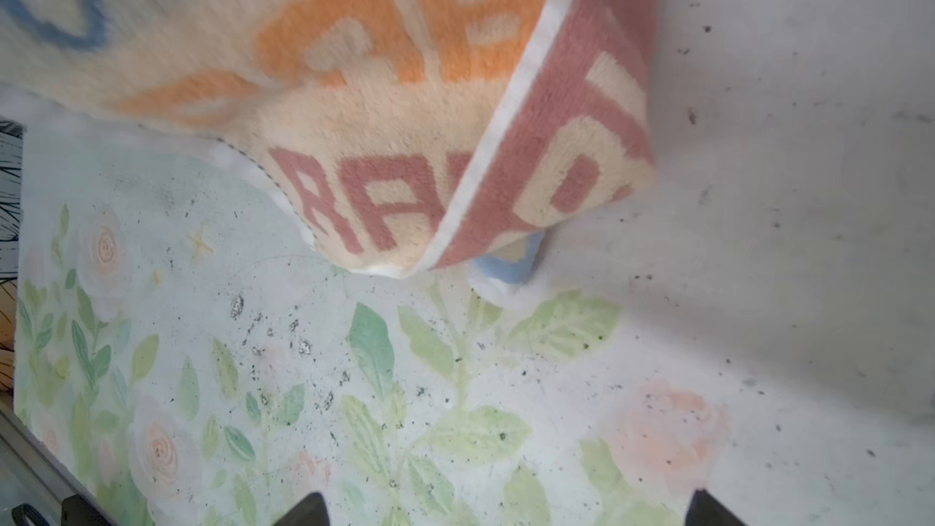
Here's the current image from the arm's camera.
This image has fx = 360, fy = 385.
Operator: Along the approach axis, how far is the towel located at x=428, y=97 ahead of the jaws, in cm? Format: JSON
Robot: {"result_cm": 6.4}
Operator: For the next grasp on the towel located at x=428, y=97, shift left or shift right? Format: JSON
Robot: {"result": "left"}
